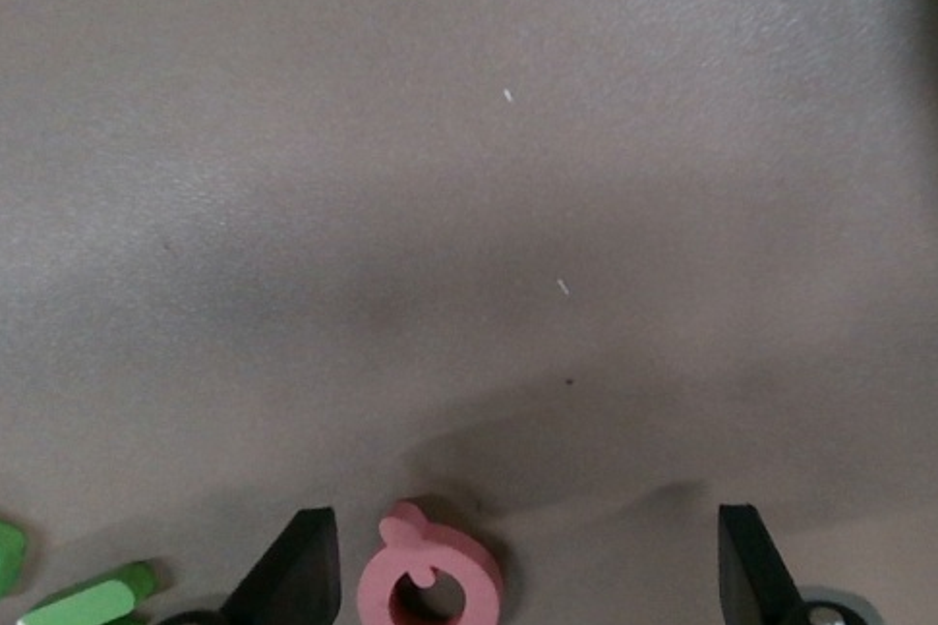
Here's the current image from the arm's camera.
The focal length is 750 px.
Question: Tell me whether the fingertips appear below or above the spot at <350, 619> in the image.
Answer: Above

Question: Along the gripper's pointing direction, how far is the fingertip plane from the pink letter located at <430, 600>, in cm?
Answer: 1.1

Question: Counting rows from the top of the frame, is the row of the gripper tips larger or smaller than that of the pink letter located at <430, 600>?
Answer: Smaller

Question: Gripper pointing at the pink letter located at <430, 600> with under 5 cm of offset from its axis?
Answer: Yep

